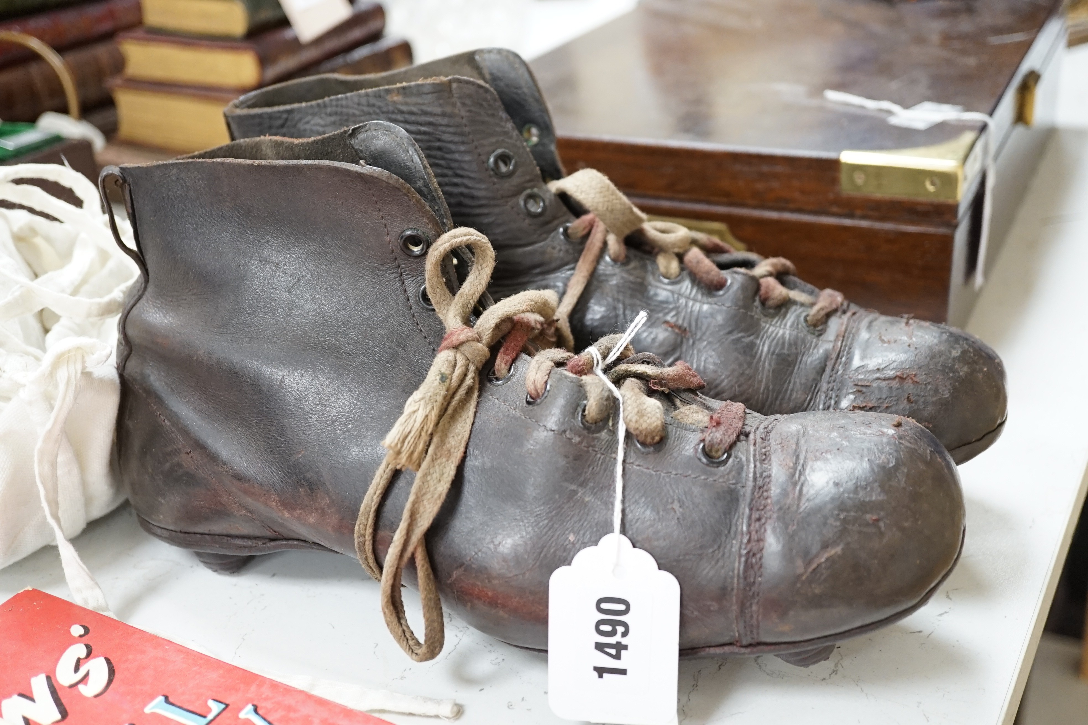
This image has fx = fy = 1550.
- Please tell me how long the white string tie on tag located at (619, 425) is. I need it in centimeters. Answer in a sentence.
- The physical length of the white string tie on tag located at (619, 425) comes to roughly 8.2 cm.
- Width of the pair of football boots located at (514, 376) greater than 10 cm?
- yes
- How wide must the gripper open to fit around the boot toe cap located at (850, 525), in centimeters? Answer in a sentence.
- The boot toe cap located at (850, 525) has a width of 7.5 cm.
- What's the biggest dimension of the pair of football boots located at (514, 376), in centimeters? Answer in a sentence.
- Based on the photo, the length of the pair of football boots located at (514, 376) is estimated at 27.7 cm.
